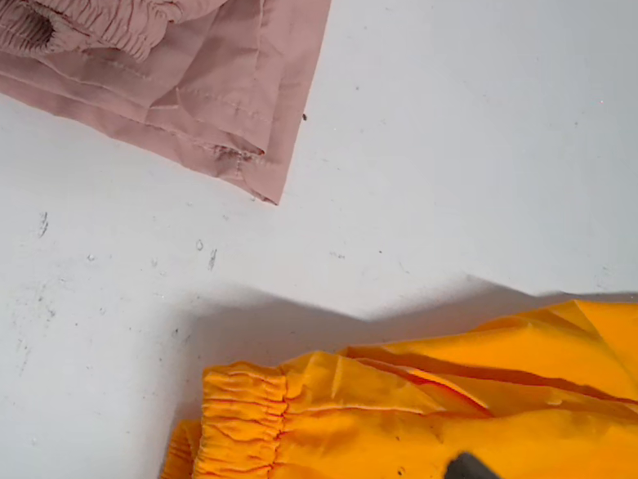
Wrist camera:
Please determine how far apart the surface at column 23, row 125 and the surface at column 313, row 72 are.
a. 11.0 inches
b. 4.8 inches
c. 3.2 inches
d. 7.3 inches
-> d.
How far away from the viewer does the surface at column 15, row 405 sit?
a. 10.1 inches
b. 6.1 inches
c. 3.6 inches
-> a.
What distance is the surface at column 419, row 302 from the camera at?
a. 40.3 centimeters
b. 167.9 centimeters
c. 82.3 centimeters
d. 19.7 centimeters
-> a.
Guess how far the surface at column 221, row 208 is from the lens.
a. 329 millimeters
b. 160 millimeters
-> a.
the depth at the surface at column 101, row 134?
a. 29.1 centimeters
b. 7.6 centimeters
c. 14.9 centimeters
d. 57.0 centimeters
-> a.
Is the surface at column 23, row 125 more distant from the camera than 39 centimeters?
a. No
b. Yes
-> a.
